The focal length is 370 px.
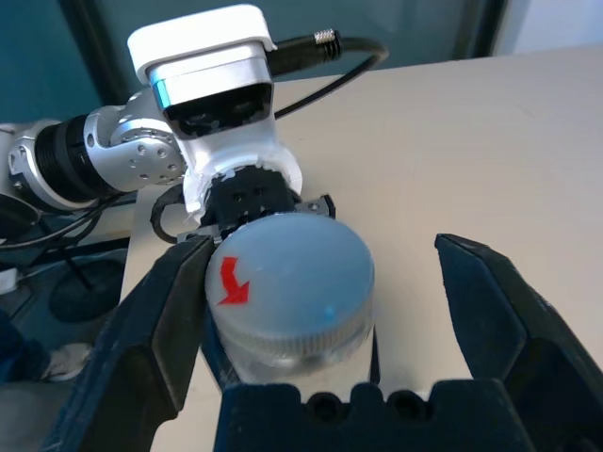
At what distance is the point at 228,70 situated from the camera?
153mm

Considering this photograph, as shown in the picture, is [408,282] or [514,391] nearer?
[514,391]

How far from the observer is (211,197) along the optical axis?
0.565 feet

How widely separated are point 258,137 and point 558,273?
0.334 m

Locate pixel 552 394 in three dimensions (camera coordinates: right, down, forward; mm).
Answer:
(50, 33, 71)

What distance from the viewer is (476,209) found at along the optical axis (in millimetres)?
426

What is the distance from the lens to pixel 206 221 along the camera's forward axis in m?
0.176

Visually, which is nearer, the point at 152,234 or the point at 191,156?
the point at 191,156

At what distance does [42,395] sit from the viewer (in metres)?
0.476

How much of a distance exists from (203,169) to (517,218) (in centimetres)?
37.6

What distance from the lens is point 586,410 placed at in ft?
0.210

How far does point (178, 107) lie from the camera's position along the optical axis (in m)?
0.158

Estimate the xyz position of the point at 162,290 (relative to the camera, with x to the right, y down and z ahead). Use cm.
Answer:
(-3.2, 1.6, 8.9)

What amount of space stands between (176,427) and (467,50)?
1939 millimetres

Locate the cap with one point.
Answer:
[293, 273]

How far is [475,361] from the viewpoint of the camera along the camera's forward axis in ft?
0.303

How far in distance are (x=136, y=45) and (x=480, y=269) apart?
151 mm
